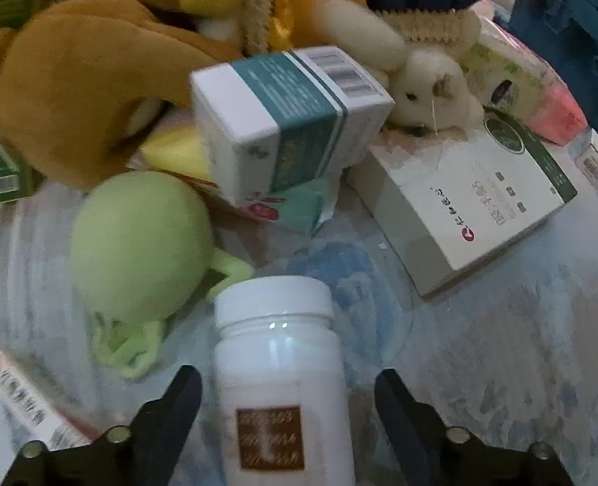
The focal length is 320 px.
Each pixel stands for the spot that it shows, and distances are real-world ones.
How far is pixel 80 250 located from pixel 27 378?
2.56 inches

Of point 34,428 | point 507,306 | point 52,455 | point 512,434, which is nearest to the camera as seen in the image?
point 52,455

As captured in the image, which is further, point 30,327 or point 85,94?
point 30,327

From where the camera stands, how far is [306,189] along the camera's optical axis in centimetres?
11.9

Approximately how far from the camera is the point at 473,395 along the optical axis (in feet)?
0.406

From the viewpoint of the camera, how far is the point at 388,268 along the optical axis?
0.149 m

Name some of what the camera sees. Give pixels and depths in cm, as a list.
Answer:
- desk [517,354]: 13.3 cm

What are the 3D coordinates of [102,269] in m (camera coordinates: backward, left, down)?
(-0.098, 0.071, 0.007)

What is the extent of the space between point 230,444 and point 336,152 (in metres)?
0.100

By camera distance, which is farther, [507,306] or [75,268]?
[507,306]

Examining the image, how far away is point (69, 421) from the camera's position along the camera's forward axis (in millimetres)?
85

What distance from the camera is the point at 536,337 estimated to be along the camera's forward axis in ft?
0.452

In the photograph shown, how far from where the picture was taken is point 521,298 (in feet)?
0.484

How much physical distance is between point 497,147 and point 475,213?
5.9 centimetres

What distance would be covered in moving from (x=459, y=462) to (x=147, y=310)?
11.2 centimetres

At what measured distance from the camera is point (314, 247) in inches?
5.98

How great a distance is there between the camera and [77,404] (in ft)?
0.354

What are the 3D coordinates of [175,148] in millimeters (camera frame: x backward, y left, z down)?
(-120, 50, -41)
